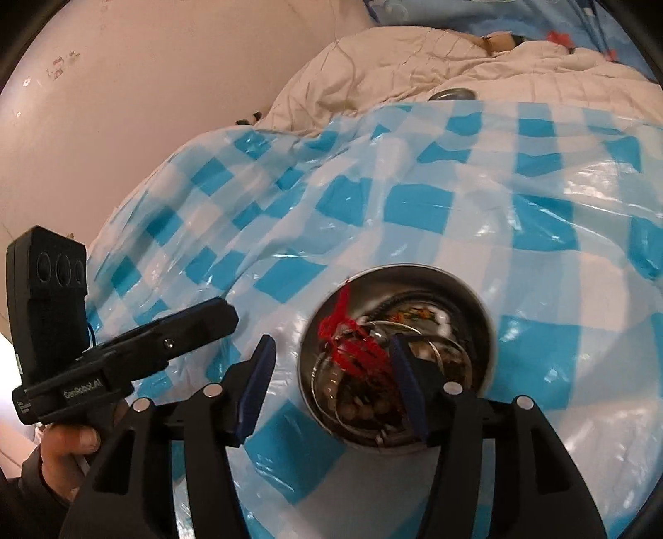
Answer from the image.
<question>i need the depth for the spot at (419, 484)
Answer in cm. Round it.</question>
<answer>9</answer>
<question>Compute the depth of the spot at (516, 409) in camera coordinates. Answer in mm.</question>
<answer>59</answer>
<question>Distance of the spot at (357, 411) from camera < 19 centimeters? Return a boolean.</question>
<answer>True</answer>
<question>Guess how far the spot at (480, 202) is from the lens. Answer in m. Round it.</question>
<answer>0.18</answer>
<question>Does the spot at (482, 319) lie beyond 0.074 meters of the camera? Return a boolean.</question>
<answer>True</answer>
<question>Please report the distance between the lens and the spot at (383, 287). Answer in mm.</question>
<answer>146</answer>
